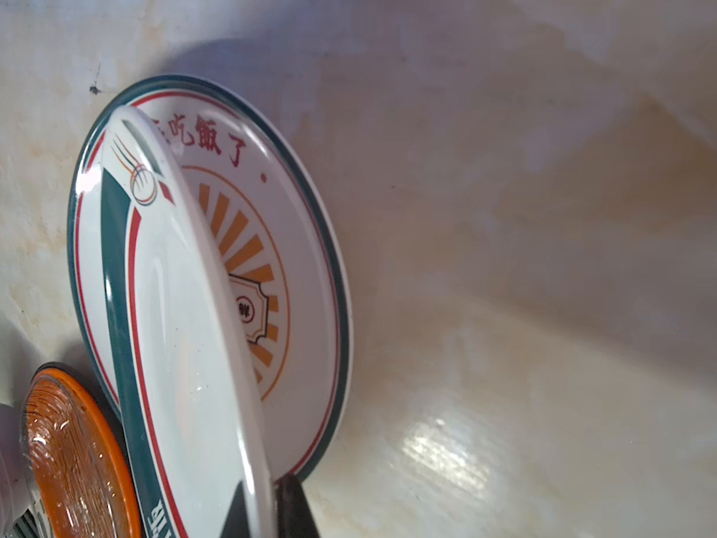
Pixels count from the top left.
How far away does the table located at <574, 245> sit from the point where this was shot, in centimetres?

In this image, the depth of the table located at <574, 245> is roughly 11.7 cm.

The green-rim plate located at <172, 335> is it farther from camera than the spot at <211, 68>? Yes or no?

No.

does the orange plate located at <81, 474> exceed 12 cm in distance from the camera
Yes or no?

Yes.

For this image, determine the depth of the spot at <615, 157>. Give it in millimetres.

Measured from the camera, the spot at <615, 157> is 110 mm away.

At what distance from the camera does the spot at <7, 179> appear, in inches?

The spot at <7, 179> appears at a camera distance of 9.9 in.

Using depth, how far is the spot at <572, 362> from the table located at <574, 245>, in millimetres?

From the spot at <572, 362> to the table located at <574, 245> it is 30 mm.

